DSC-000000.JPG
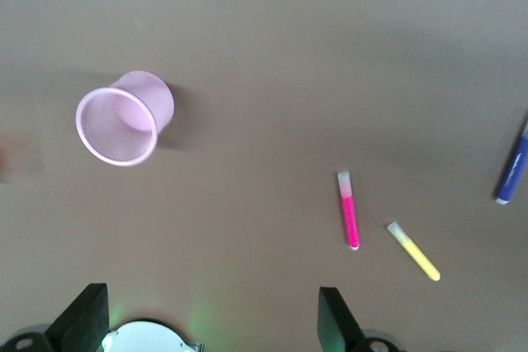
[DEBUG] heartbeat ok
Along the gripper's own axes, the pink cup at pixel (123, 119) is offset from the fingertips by 141 millimeters left, 107 millimeters up and 325 millimeters forward.
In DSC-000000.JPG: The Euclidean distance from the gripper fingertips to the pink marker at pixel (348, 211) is 387 millimeters.
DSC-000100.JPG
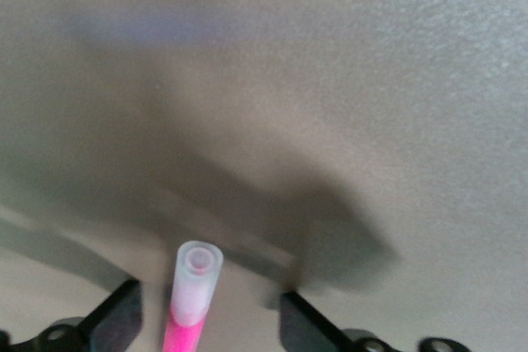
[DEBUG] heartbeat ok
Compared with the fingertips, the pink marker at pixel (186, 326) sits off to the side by 9 millimeters left.
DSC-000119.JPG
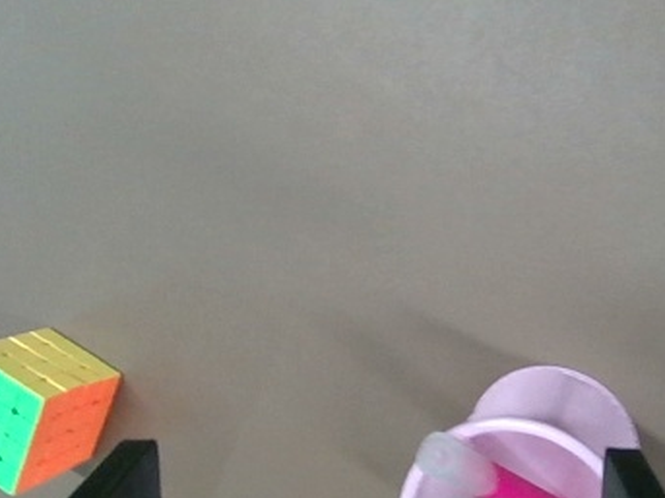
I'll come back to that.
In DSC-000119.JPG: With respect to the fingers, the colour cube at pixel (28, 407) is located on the left.
